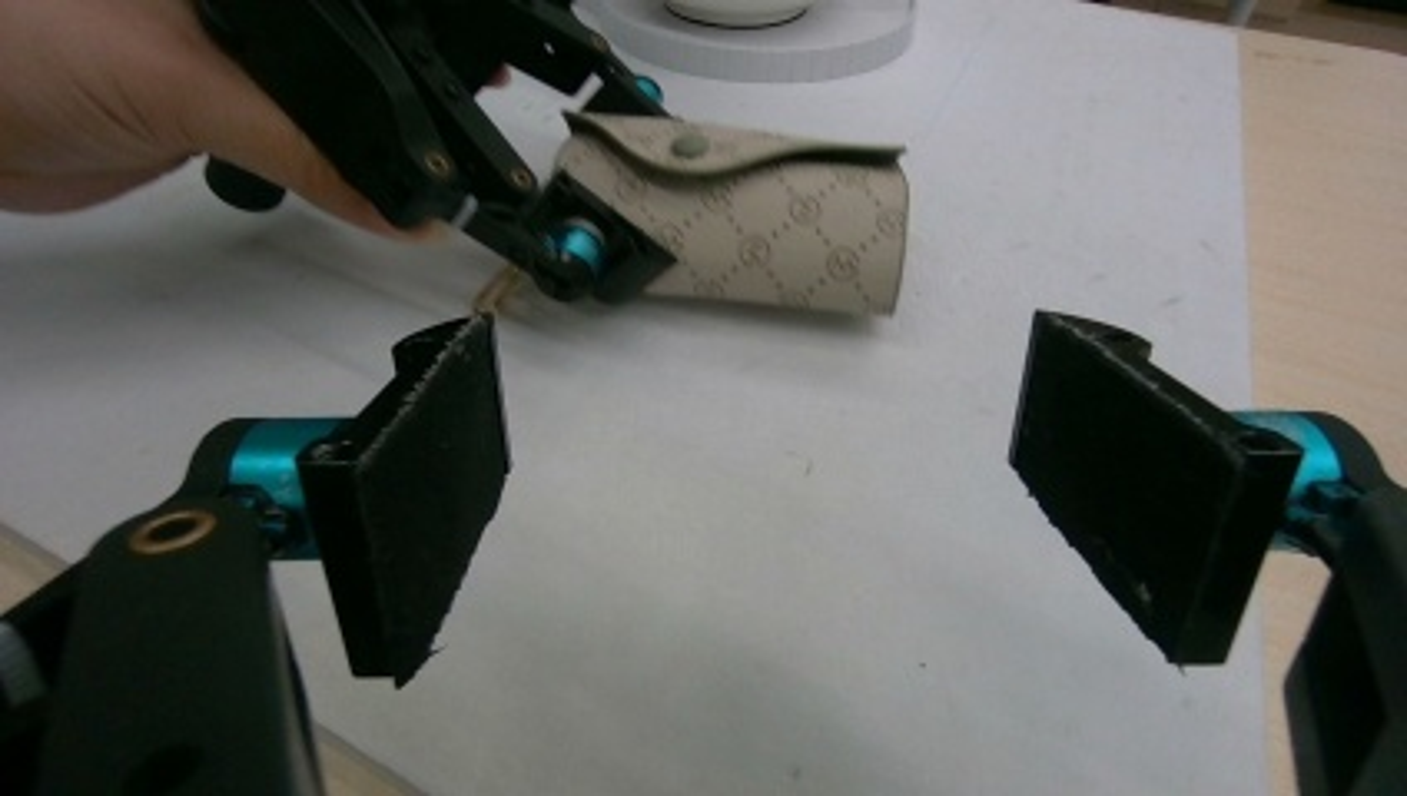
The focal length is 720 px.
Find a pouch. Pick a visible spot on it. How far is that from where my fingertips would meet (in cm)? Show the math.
Where the fingertips would meet: pixel (759, 439), depth: about 11.2 cm
Pouch: pixel (774, 210), depth: about 20.7 cm
Forward = object depth - fingertip depth = 20.7 - 11.2 = 9.5 cm
Right of the fingertips: about 1.2 cm
Down from the fingertips: about -6.0 cm
Total distance = sqrt(forward^2 + right^2 + down^2) = sqrt(9.5^2 + 1.2^2 + (-6.0)^2) = 11.3 cm
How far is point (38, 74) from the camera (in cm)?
16.0
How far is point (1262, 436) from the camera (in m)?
0.073
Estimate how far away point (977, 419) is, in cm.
19.2
